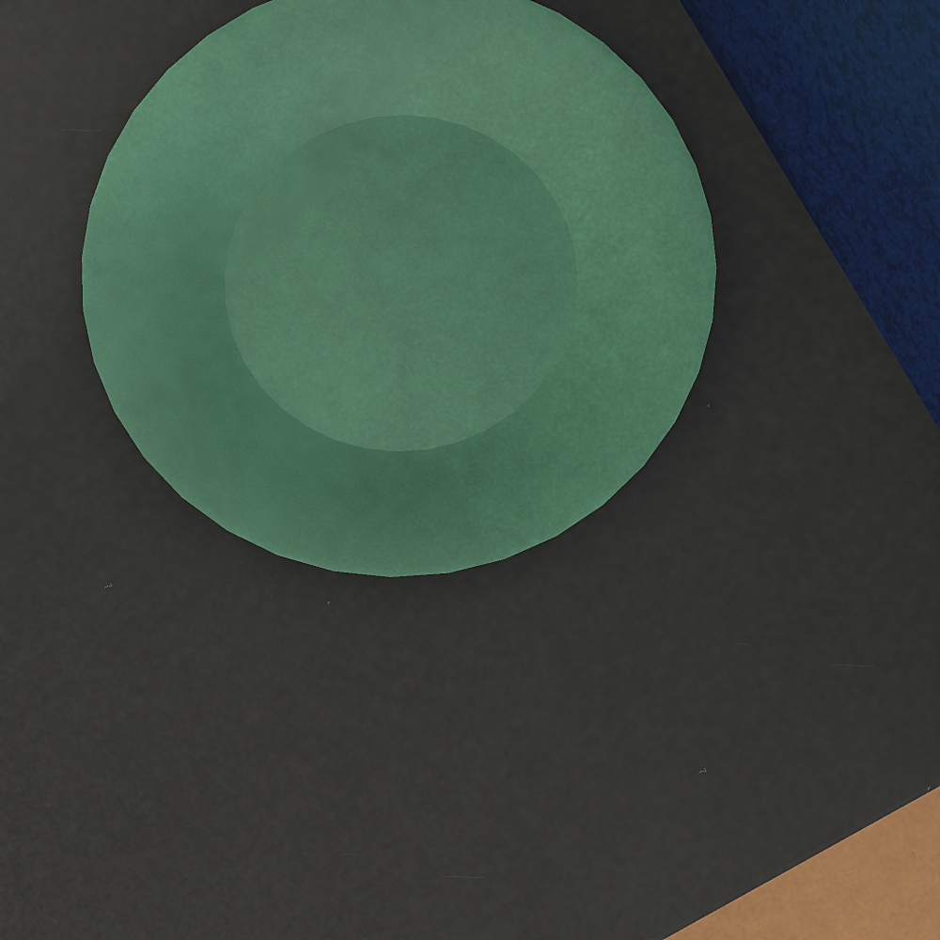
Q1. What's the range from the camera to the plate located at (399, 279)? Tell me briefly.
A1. Estimated at 60.7 centimeters.

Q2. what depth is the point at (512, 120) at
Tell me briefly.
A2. Looks like 61.7 centimeters.

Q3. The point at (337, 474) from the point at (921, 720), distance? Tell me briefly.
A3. Straight line: 22.2 centimeters.

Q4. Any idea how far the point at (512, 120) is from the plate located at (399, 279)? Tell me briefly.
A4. About 7.4 centimeters.

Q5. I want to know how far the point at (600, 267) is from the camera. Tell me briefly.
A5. Close to 60.5 centimeters.

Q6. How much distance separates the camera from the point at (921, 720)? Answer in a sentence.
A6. Its depth is about 57.7 centimeters.

